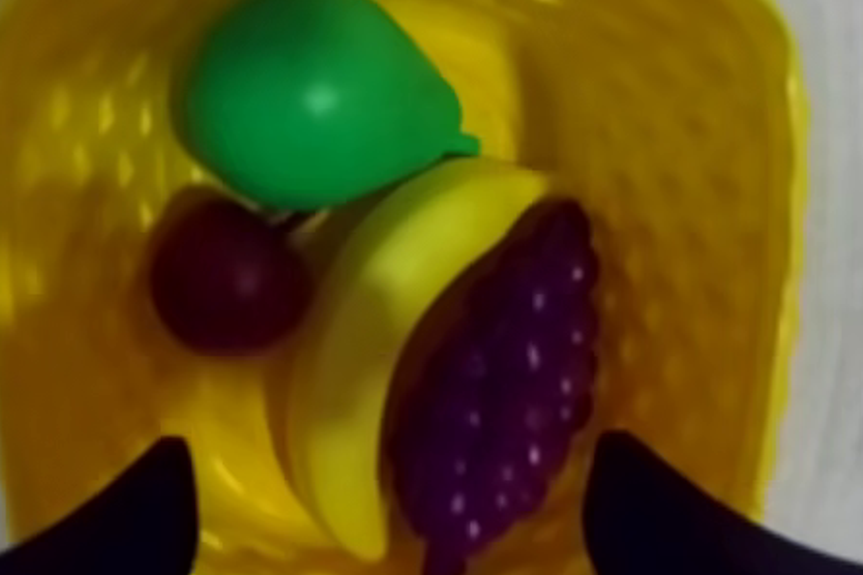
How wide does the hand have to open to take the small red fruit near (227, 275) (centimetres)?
4.7

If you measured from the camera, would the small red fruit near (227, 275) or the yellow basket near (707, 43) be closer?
yellow basket

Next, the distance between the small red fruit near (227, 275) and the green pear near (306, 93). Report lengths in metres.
0.059

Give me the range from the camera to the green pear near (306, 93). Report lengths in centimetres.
19.5

